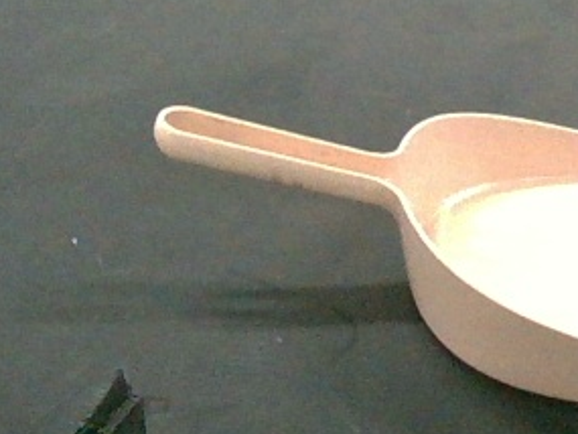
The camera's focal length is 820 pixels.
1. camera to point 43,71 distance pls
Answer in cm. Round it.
Point 43,71 sits about 74 cm away.
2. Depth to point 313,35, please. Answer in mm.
816 mm, roughly.
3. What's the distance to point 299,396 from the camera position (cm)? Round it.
Looks like 39 cm.
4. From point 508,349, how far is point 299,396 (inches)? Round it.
Around 4 in, point to point.
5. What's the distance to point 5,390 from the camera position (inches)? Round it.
Roughly 16 in from the viewpoint.
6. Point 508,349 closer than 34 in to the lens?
Yep
